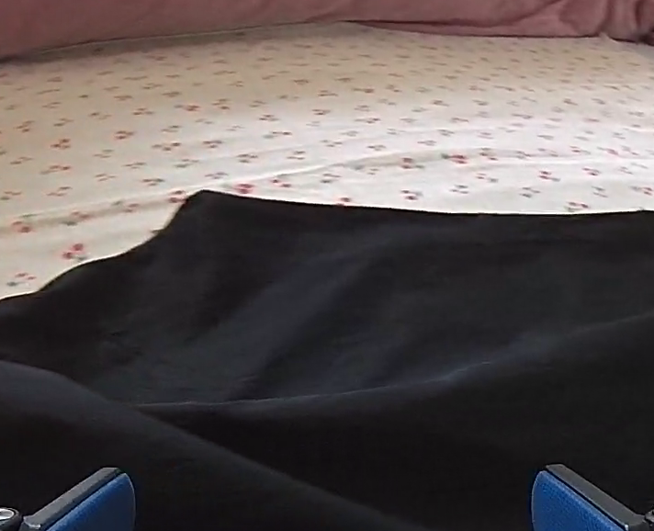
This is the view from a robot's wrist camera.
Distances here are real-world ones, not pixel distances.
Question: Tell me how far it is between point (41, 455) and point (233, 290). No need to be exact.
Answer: Roughly 135 mm

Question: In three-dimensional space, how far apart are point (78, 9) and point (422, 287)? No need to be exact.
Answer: Roughly 464 mm

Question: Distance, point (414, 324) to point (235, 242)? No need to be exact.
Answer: Roughly 93 mm

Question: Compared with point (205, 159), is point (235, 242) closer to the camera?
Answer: Yes

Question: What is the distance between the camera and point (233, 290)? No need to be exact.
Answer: Roughly 295 mm

